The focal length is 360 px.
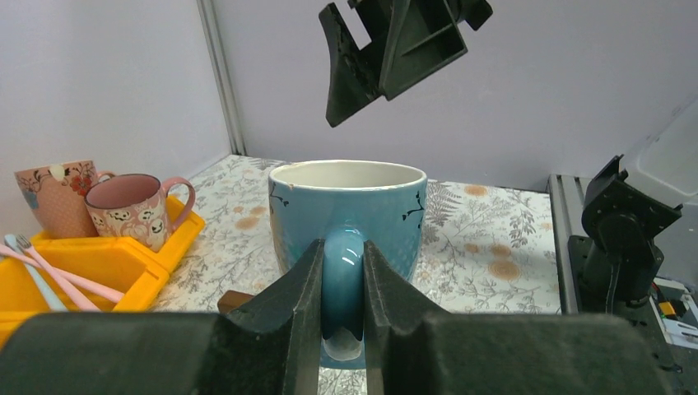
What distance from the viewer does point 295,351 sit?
0.211 ft

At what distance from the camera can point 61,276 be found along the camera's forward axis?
1.365 feet

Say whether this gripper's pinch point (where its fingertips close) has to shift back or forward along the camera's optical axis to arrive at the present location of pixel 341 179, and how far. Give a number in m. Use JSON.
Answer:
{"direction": "forward", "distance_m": 0.071}

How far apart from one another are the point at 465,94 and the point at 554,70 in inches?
5.98

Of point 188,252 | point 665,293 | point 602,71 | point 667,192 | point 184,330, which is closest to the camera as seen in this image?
point 184,330

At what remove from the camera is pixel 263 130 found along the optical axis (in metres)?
0.893

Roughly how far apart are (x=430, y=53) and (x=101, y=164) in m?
0.618

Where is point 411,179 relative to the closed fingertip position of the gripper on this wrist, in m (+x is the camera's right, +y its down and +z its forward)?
(0.036, -0.031, 0.047)

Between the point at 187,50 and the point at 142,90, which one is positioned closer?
the point at 142,90

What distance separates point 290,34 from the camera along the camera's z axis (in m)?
0.751

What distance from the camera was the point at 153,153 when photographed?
0.721 meters

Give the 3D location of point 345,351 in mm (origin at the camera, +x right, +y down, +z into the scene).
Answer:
(-2, 53, 124)

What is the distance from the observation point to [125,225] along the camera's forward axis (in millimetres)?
443

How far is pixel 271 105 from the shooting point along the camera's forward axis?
85.2 cm

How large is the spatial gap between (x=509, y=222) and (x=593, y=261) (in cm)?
16.7

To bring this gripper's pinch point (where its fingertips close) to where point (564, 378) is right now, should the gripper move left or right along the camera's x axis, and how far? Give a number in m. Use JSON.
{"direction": "right", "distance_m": 0.021}

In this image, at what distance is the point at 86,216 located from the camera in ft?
1.509

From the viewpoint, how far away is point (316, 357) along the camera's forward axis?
0.333ft

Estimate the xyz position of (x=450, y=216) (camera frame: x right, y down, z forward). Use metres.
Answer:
(0.165, 0.025, 0.585)

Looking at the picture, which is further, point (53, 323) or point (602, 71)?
point (602, 71)

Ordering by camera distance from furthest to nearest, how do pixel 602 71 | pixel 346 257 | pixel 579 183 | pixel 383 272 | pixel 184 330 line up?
pixel 579 183, pixel 602 71, pixel 346 257, pixel 383 272, pixel 184 330

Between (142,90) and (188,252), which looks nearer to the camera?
(188,252)

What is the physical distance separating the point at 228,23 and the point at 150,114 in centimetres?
27.5

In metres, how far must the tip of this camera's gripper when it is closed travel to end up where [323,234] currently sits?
0.012

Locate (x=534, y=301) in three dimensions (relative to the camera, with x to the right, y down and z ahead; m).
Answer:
(0.219, 0.119, 0.419)

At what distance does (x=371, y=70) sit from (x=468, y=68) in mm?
381

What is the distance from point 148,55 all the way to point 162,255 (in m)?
0.442
